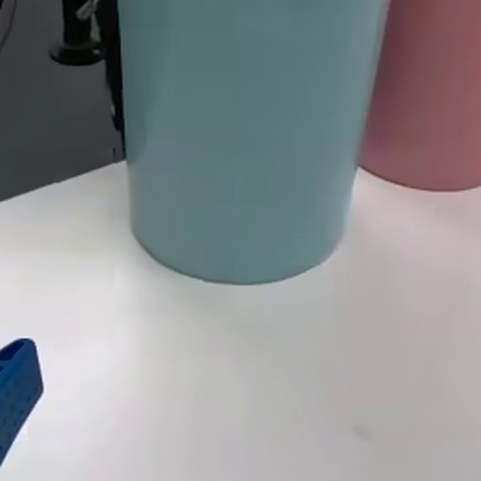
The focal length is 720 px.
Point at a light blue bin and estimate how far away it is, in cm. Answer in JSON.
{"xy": [245, 57], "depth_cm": 35.5}
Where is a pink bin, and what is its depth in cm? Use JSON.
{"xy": [476, 21], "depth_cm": 47.0}
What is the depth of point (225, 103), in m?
0.370
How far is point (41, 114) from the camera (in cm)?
220.0
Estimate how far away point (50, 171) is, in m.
1.963
